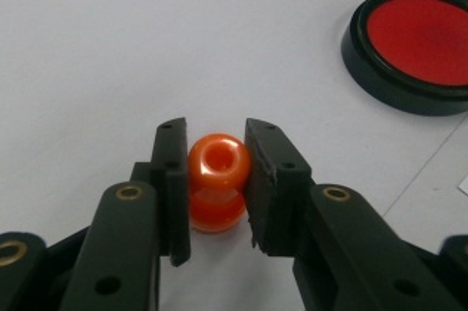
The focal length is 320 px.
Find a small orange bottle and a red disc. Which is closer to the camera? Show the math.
Small orange bottle: pixel (217, 154), depth ≈ 10.2 cm
Red disc: pixel (431, 39), depth ≈ 14.1 cm
Depths: 10.2 < 14.1
Closer to the camera: small orange bottle
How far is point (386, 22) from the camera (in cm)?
14.5
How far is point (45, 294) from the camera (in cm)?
6.1
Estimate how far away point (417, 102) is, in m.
0.132
